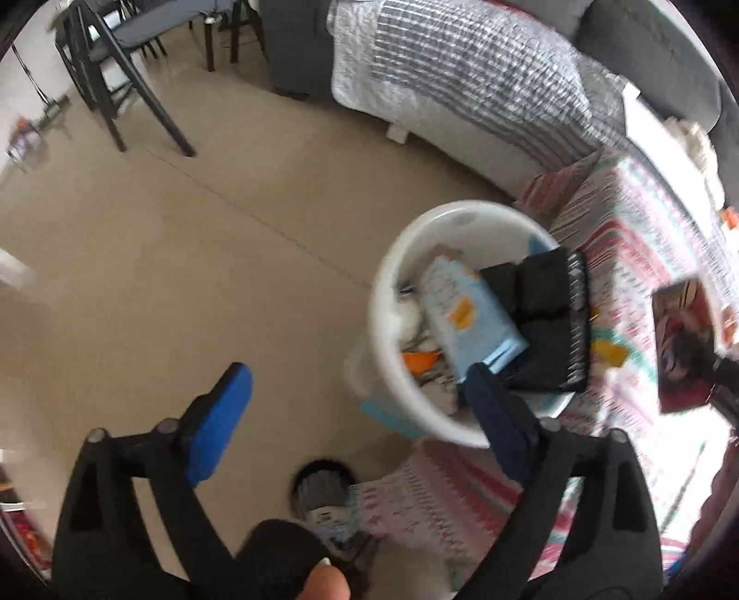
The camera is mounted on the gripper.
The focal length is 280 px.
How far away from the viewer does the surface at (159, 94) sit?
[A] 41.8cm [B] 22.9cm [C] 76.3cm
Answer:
C
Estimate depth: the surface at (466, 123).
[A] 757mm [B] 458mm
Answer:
B
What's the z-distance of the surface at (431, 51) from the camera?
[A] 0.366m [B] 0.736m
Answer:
A
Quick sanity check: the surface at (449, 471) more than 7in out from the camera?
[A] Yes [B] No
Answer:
A
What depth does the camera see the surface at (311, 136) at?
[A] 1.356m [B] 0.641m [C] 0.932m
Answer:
B
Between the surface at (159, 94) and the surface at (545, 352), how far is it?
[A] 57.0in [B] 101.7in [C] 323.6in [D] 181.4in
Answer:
A
